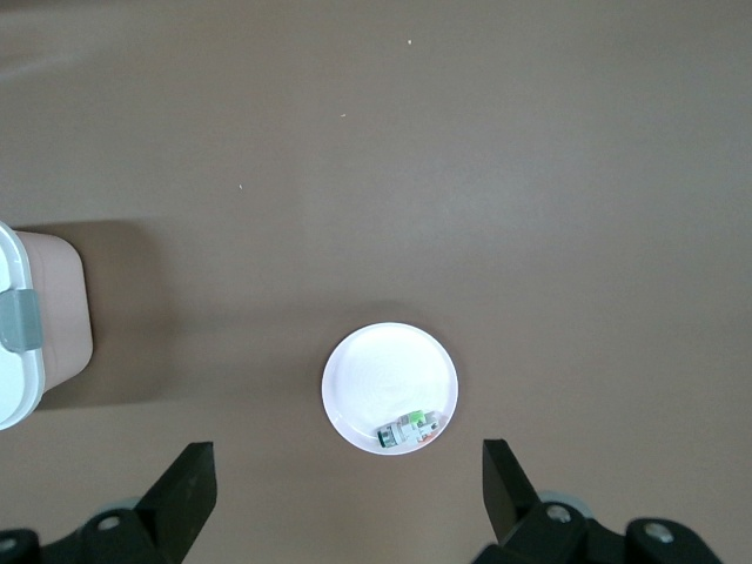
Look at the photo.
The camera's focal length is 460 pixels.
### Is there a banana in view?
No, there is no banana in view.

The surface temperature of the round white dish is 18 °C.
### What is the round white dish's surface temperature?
18 °C

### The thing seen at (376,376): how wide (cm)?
18.6

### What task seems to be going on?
Picking or placing a small item

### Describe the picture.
Dark gripper fingers appear at the bottom of a plain grey-brown surface that holds a round white dish with a small white and green item in it, and a pale container with a grey clasp is partly visible at the left.

